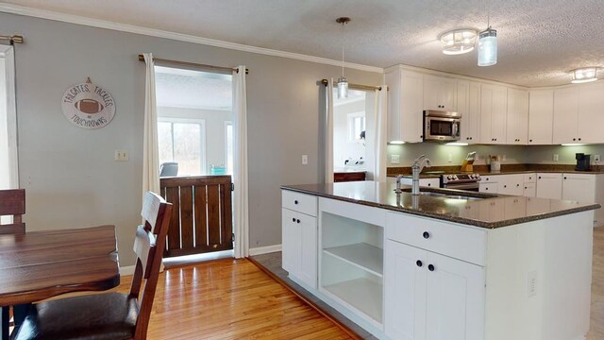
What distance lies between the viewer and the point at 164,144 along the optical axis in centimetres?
827

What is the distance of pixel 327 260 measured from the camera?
2.62 meters

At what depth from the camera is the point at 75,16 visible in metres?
2.97

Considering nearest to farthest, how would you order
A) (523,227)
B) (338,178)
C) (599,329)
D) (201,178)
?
(523,227), (599,329), (201,178), (338,178)

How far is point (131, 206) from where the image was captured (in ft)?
10.8

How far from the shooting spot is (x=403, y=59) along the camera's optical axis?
434 cm

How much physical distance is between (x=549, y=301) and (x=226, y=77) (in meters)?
3.43

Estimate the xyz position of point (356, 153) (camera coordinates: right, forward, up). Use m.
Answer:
(1.10, 6.86, 0.34)

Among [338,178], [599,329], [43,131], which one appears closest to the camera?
[599,329]

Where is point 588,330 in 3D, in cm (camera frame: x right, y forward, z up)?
(173, 204, -97)

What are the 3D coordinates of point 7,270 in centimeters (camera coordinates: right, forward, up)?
(-101, 116, -34)

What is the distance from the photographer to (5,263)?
1241 mm

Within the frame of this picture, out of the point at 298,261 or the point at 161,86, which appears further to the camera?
the point at 161,86

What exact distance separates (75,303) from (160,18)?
2.49 metres

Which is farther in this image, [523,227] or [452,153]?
[452,153]

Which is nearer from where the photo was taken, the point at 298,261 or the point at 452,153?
the point at 298,261

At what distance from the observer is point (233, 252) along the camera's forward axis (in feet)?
12.7

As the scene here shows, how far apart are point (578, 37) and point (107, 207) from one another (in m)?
4.95

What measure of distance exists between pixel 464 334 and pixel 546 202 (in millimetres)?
950

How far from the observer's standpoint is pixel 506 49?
3.83 metres

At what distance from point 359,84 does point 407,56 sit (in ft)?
2.24

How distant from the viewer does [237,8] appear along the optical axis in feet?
9.23

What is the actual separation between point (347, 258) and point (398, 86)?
9.80 feet
